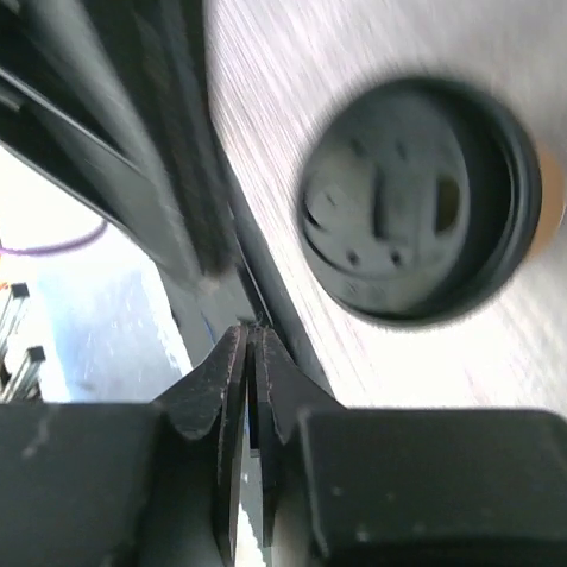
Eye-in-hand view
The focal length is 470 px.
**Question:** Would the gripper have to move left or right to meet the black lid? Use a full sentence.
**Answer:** For alignment with the black lid, the direction of travel is right.

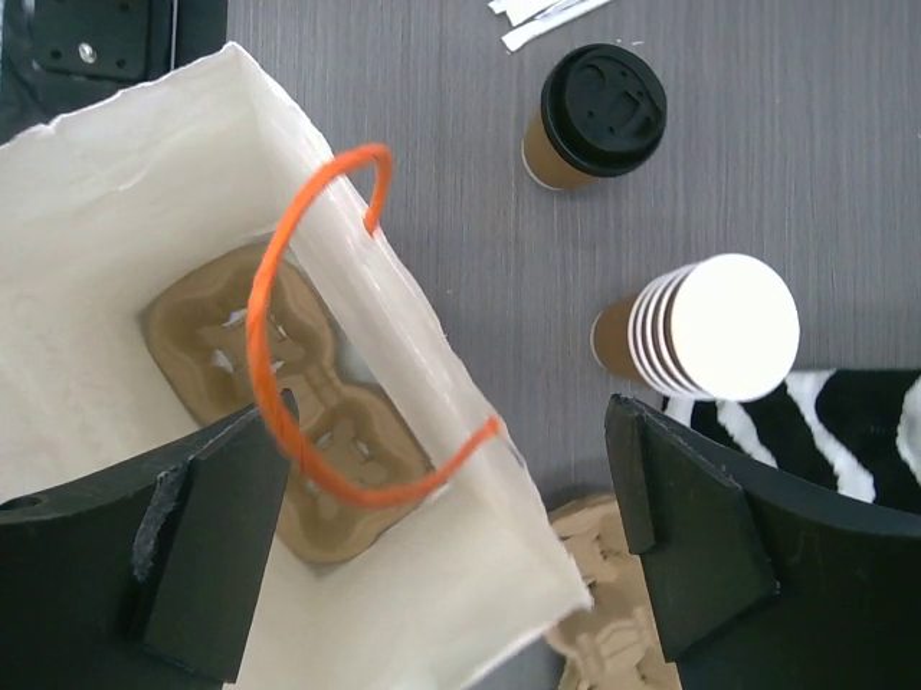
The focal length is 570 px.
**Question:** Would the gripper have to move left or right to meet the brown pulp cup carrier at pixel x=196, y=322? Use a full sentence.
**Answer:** For alignment with the brown pulp cup carrier at pixel x=196, y=322, the direction of travel is left.

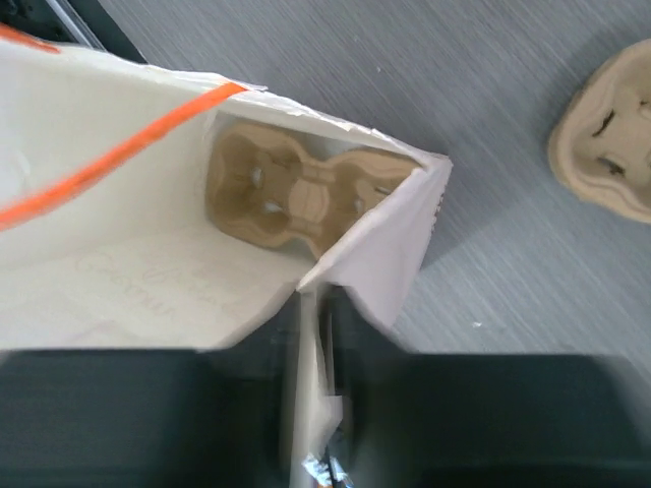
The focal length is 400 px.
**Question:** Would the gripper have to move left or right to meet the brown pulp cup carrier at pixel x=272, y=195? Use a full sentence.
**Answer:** For alignment with the brown pulp cup carrier at pixel x=272, y=195, the direction of travel is left.

